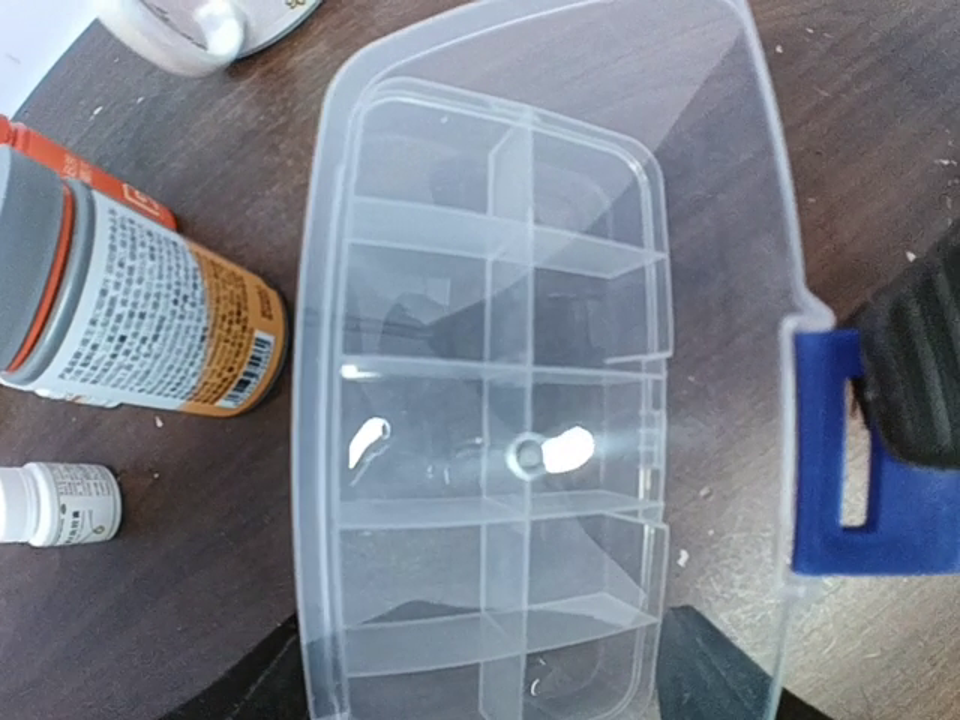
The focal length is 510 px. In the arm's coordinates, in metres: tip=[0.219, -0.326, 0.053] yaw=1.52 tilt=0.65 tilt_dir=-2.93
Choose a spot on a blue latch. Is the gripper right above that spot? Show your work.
Blue latch: at (908, 536)
Spot straight below the gripper: (528, 591)
Error right in the picture ≈ 0.052 m
Error up in the picture ≈ 0.026 m
Picture right, in the arm's axes = (cos(yaw), sin(yaw)) = (cos(1.52), sin(1.52)) = (0.051, 0.999)
Picture up, in the arm's axes = (-sin(yaw), cos(yaw)) = (-0.999, 0.051)
Move = error right * picture right + error up * picture up = 0.052 * (0.051, 0.999) + 0.026 * (-0.999, 0.051) = (-0.023, 0.053) m
Goal = tip + move = (0.219, -0.326) + (-0.023, 0.053) = (0.196, -0.273) m
Distance to move = sqrt((-0.023)^2 + 0.053^2) = 0.058 m
Lined up (within 0.02 m)? 0.058 >= 0.02, so no
